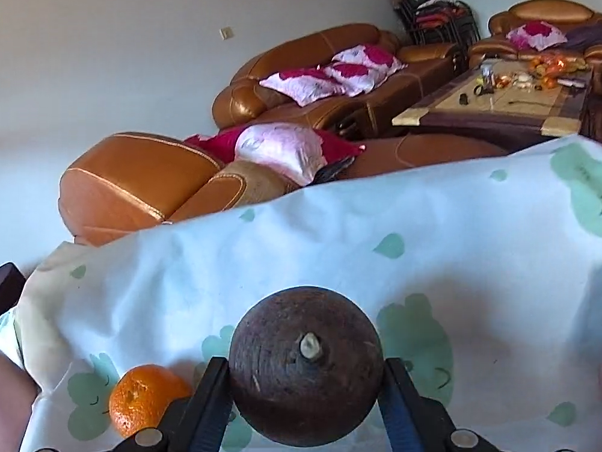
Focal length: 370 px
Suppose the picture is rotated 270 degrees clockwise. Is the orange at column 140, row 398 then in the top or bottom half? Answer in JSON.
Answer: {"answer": "bottom"}
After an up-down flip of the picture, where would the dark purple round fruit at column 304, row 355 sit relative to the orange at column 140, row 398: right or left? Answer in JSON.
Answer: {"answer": "right"}
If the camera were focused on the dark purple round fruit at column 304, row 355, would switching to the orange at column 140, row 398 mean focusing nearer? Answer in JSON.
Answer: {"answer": "no"}
